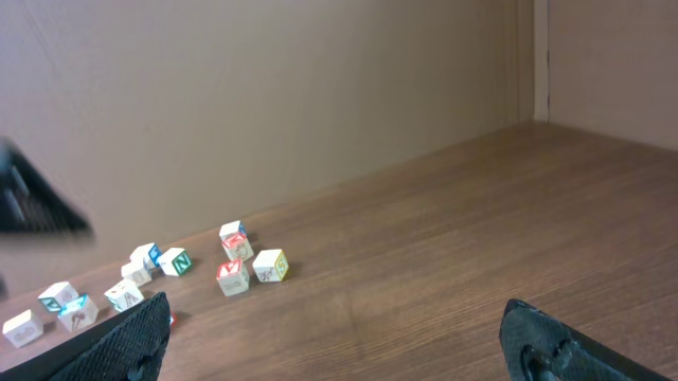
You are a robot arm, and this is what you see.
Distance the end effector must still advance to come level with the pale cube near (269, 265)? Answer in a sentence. The forward distance from the fingertips along the gripper's axis to the pale cube near (269, 265) is 27.4 centimetres.
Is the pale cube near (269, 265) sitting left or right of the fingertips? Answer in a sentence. From the hand's current position, the pale cube near (269, 265) is to the left.
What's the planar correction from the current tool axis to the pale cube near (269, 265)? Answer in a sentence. The sideways and vertical offset from the gripper's axis to the pale cube near (269, 265) is 8.3 centimetres to the left and 18.9 centimetres down.
